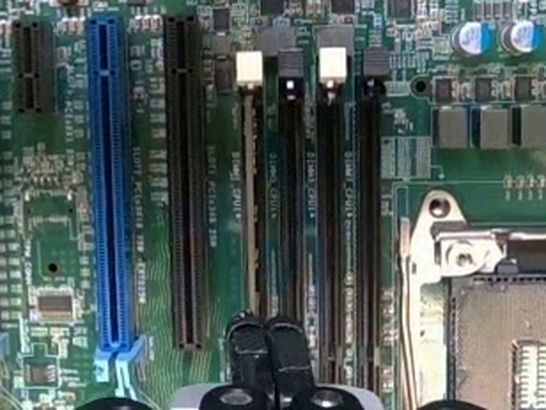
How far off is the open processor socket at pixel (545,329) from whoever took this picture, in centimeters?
19.8 cm

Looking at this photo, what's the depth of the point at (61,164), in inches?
7.5 in

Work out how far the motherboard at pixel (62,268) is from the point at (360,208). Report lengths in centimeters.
8.5 cm

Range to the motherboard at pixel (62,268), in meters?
0.197 m

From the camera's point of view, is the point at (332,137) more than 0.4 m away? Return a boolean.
false

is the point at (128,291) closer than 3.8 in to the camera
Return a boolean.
false

